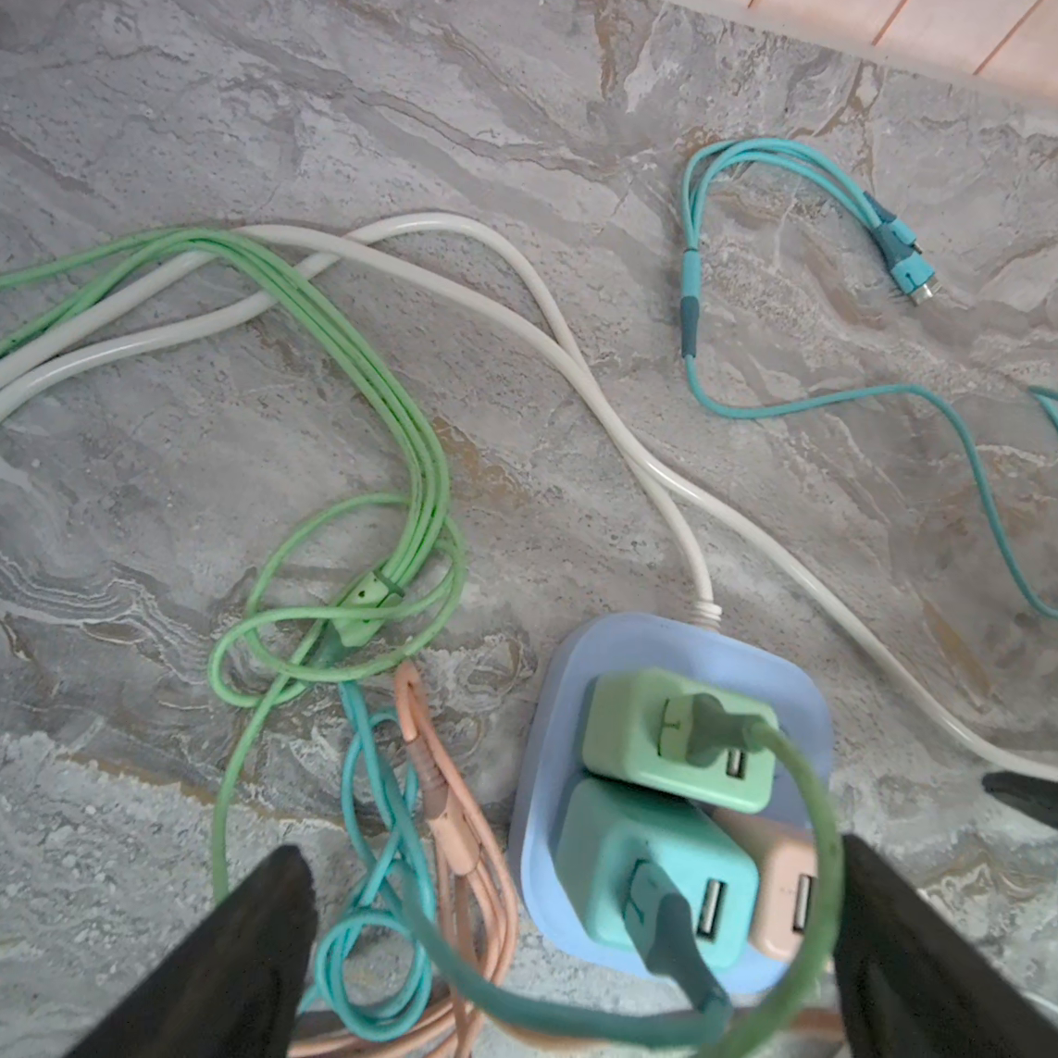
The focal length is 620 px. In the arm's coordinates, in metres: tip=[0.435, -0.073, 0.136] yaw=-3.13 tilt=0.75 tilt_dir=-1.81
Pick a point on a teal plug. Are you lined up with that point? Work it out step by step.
Teal plug: at (623, 828)
Going straight down, the gripper lands at: (478, 773)
Offset right in the picture ≈ 0.026 m
Offset up in the picture ≈ -0.003 m
Picture right, in the arm's axes = (cos(yaw), sin(yaw)) = (cos(-3.13), sin(-3.13)) = (-1.000, -0.012)
Picture up, in the arm's axes = (-sin(yaw), cos(yaw)) = (0.012, -1.000)
Move = offset right × picture right + offset up × picture up = 0.026 × (-1.000, -0.012) + (-0.003) × (0.012, -1.000) = (-0.026, 0.003) m
New position = tip + move = (0.435, -0.073) + (-0.026, 0.003) = (0.409, -0.070) m
Distance to move = √((-0.026)² + 0.003²) = 0.026 m
Lined up (within 0.02 m)? 0.026 ≥ 0.02, so no
